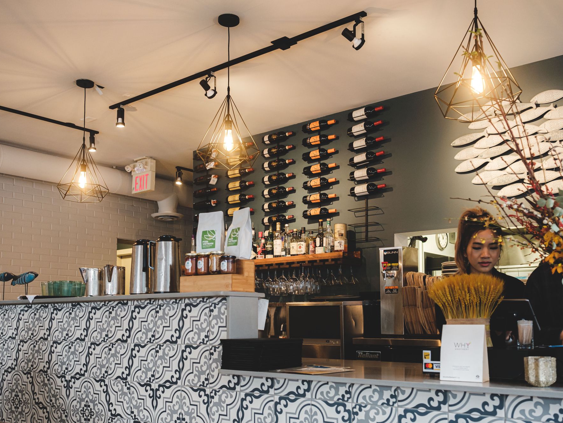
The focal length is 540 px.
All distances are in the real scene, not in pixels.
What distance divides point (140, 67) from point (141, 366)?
266 cm

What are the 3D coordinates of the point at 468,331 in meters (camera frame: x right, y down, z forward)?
(0.59, 0.38, 1.71)

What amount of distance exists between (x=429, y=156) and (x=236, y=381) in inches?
122

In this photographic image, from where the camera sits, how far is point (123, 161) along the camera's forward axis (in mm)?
7219

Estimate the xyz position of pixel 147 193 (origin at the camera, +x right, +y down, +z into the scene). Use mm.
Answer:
(-1822, -250, 7402)

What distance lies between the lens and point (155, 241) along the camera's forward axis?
290 cm

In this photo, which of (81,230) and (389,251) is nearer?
(389,251)

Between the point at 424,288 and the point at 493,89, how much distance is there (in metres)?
2.04

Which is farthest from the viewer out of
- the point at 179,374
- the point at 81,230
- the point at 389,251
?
the point at 81,230

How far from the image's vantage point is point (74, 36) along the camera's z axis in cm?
399

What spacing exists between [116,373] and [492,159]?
128 inches

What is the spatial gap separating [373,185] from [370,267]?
0.76m

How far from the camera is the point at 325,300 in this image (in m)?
4.95

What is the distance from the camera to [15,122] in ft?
18.8

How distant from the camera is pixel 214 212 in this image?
2.74 meters

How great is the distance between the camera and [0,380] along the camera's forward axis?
11.7 ft

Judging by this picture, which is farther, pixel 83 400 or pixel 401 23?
pixel 401 23

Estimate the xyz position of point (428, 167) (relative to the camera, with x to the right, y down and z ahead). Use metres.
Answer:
(1.28, -0.38, 4.74)

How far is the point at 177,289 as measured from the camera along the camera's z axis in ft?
9.44

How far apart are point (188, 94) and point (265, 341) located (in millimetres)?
3314

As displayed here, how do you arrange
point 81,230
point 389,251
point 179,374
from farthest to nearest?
point 81,230
point 389,251
point 179,374

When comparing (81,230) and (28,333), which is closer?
(28,333)

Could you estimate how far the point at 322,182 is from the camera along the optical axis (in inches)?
212
